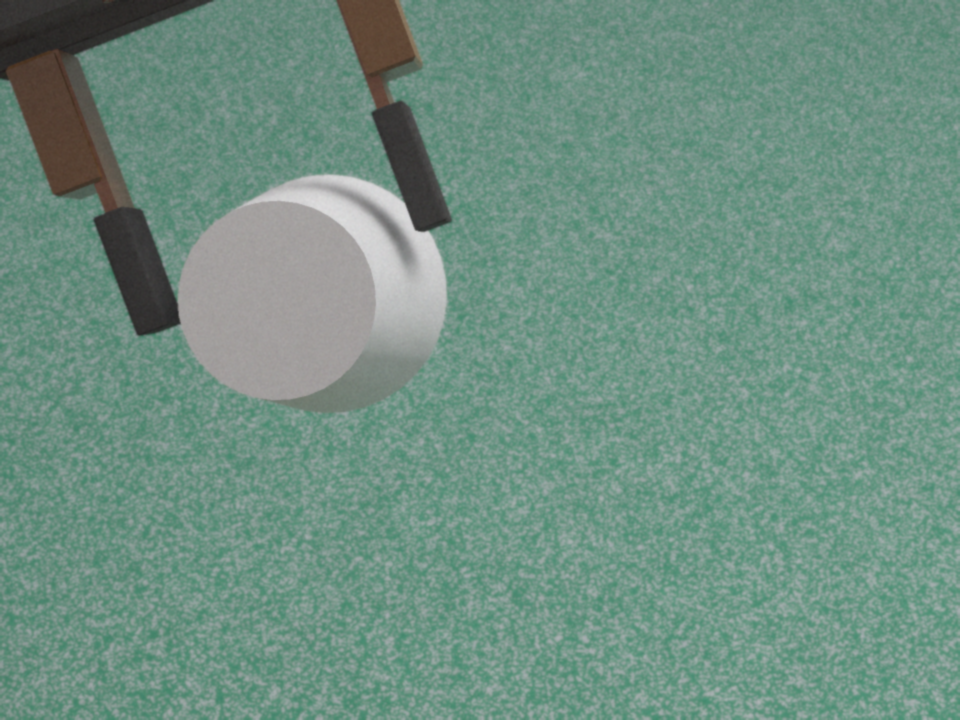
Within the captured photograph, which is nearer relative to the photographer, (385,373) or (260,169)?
(385,373)

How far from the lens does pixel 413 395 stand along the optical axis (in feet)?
7.206

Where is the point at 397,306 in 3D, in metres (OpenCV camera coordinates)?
(-0.022, -0.014, 0.539)

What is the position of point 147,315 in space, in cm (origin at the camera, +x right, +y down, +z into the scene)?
(-8.9, -1.2, 55.3)

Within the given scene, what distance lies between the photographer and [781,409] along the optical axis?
218.3cm

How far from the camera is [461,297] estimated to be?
233.9cm

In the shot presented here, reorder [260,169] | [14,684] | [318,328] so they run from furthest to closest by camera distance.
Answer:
[260,169]
[14,684]
[318,328]

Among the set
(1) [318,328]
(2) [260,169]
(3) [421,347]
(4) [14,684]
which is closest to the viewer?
(1) [318,328]

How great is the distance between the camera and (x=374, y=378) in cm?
55.8

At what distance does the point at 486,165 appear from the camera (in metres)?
2.564

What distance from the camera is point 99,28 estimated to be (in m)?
0.555

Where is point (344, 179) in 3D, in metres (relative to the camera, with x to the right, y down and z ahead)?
(-0.040, -0.053, 0.600)

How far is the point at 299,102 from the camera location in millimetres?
2682

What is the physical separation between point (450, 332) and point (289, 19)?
762mm

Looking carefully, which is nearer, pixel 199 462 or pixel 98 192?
pixel 98 192

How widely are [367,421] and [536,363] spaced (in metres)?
0.207

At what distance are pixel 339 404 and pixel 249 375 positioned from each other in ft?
0.209

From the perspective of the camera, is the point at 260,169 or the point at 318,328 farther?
the point at 260,169

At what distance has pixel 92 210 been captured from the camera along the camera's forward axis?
2.474m

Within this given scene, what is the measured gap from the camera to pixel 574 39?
9.265 ft

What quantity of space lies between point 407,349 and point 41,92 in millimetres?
121

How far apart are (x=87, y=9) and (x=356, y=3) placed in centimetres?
7.2

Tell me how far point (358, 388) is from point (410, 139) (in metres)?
0.068
